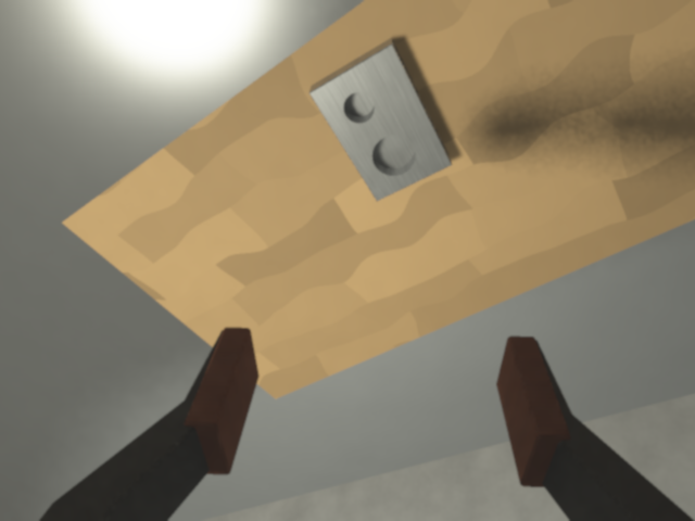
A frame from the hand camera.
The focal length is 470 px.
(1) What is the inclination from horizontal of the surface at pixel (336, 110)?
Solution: 0°.
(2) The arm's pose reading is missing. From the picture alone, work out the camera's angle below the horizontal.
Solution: 53°.
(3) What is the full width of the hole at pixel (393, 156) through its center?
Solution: 1 in.
